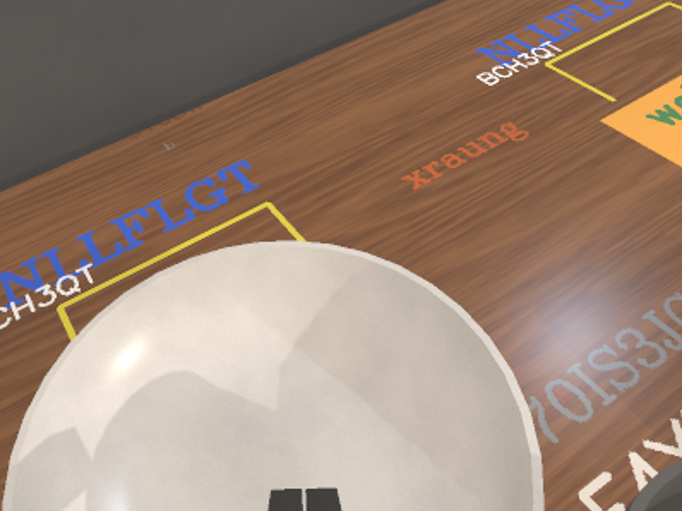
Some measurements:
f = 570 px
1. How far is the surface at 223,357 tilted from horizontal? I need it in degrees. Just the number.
29
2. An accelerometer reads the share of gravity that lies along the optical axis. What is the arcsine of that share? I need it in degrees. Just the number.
49
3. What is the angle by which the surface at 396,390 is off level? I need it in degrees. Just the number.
30
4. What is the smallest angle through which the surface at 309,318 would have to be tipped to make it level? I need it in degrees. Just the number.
38
